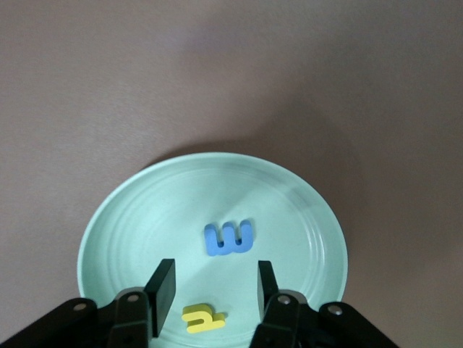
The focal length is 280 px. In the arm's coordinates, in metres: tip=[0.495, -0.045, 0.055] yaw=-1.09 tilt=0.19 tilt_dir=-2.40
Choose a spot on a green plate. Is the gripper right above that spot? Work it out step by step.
Green plate: pixel (153, 219)
Spot straight below the gripper: (216, 241)
Error right in the image ≈ -0.048 m
Error up in the image ≈ 0.017 m
Image right, in the arm's axes = (cos(yaw), sin(yaw)) = (cos(-1.09), sin(-1.09)) = (0.462, -0.887)
Image up, in the arm's axes = (-sin(yaw), cos(yaw)) = (0.887, 0.462)
Move = error right × image right + error up × image up = -0.048 × (0.462, -0.887) + 0.017 × (0.887, 0.462) = (-0.007, 0.050) m
Goal = tip + move = (0.495, -0.045) + (-0.007, 0.050) = (0.488, 0.005) m
Length of the move = √((-0.007)² + 0.050²) = 0.050 m
Lined up (within 0.02 m)? 0.050 ≥ 0.02, so no
